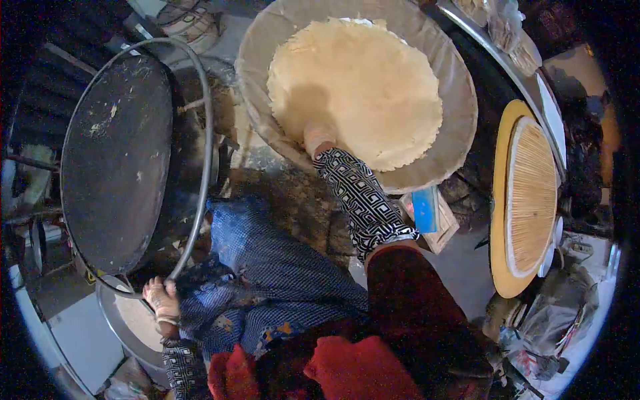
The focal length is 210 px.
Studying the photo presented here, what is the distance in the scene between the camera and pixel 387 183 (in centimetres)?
54.7

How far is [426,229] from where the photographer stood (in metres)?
0.562

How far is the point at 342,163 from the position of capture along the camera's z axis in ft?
1.291

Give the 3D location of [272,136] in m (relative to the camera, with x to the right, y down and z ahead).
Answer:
(-0.094, -0.138, 0.443)

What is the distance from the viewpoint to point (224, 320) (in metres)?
0.404

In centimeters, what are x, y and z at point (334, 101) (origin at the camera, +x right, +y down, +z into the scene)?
(6.2, -29.4, 57.2)

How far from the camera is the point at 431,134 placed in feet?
1.895

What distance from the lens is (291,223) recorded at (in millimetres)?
848

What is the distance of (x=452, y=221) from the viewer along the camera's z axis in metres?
0.589

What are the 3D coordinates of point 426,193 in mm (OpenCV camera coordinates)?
(344, -15, 556)

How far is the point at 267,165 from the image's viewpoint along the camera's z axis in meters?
0.874

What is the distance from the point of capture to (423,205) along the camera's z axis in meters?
0.558
